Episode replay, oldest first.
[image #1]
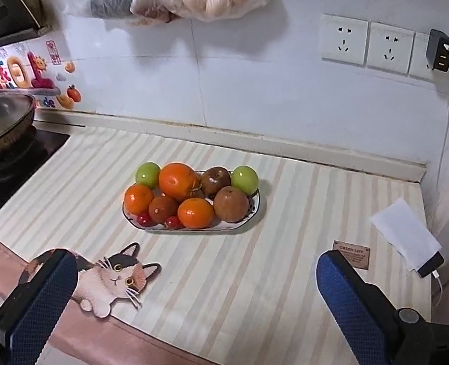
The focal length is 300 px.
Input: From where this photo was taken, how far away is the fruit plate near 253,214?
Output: That's 21.7 inches.
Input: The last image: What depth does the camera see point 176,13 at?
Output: That's 18.7 inches.
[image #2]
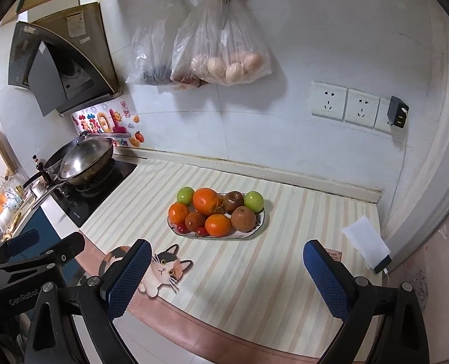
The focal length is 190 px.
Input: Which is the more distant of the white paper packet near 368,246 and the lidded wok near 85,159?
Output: It's the lidded wok.
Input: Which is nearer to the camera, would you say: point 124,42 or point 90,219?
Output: Point 124,42 sits closer.
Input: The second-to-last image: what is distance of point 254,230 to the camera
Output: The depth is 22.1 inches.
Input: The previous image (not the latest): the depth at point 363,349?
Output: Looks like 3.1 inches.
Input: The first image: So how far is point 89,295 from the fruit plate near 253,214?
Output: 13.4 inches or so.
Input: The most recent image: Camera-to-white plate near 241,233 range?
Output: 18.8 inches, roughly.
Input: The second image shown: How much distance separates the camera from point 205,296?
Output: Roughly 14.7 inches from the viewpoint.
